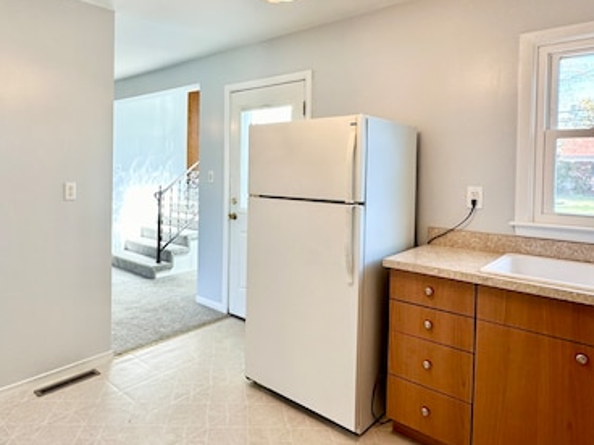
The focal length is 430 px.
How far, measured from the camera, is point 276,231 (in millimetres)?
2515

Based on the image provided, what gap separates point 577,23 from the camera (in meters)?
2.25

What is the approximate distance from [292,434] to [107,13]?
273 cm

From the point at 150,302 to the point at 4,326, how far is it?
6.19ft

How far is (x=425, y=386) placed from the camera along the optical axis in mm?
2270

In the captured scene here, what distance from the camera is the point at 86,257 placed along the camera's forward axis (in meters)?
2.66

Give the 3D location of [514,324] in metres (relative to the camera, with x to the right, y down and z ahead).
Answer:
(0.86, 0.40, 2.01)

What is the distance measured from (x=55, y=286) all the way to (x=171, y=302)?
1.72 metres

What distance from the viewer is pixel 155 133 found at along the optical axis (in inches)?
257

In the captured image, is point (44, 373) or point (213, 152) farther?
point (213, 152)

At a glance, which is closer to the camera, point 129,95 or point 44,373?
point 44,373

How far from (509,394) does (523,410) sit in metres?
0.07

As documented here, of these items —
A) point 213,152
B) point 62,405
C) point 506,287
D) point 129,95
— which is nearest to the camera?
point 506,287

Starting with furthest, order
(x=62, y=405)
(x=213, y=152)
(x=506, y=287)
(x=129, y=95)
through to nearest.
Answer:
(x=129, y=95)
(x=213, y=152)
(x=62, y=405)
(x=506, y=287)

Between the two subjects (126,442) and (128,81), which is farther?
(128,81)

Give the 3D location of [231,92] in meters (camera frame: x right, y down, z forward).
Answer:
(-0.59, -1.15, 3.66)

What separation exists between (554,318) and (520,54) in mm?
1338

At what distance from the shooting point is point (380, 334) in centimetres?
246

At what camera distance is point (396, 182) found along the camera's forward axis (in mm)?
2485

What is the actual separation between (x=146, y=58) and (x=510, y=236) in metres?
3.36

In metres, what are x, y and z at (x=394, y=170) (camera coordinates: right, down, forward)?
(0.50, -0.30, 2.46)

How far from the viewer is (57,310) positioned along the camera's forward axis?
2545 millimetres

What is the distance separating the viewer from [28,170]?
229 centimetres
